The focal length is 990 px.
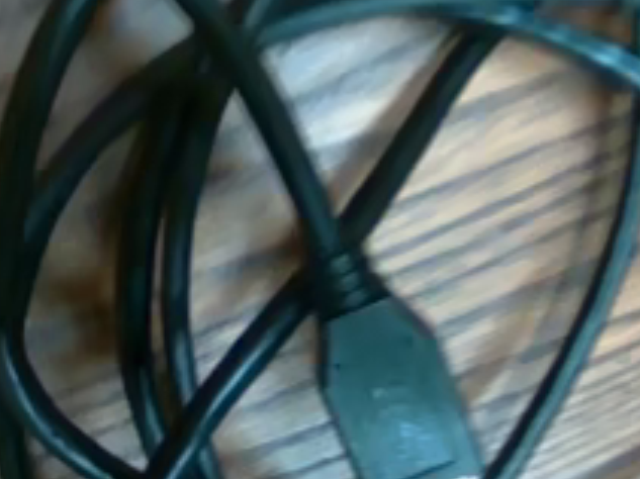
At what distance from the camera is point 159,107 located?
139 millimetres

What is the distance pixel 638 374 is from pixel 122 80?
9.5cm

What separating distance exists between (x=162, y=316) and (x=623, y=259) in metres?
0.072

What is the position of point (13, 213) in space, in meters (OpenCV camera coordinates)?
(-0.042, -0.003, 0.134)

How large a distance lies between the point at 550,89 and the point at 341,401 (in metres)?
0.058

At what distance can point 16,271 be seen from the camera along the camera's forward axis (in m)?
0.135

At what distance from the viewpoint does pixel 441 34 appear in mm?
147

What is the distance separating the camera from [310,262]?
134 mm

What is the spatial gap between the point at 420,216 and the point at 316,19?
0.033m

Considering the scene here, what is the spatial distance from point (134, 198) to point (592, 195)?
0.070 m

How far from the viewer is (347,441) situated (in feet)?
0.435

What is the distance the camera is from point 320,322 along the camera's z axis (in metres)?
0.132

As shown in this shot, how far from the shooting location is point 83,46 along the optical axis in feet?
0.448

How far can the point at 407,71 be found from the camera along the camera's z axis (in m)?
0.147

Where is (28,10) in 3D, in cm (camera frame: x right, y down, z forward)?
(-4.0, -3.1, 13.4)

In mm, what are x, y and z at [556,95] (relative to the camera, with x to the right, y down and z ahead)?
(35, -21, 153)

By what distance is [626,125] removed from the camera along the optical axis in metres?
0.156
